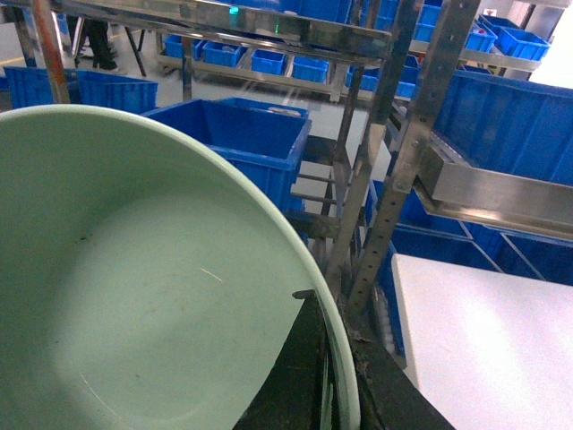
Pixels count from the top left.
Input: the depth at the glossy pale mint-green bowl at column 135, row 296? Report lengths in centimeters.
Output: 11.7 centimeters
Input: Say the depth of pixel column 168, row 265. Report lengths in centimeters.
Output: 11.4 centimeters
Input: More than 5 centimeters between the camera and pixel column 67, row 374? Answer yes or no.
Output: yes
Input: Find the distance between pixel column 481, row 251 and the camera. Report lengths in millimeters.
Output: 1254 millimeters
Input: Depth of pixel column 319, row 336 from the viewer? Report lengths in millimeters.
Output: 78 millimeters
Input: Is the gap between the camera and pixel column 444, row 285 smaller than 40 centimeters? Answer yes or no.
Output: no
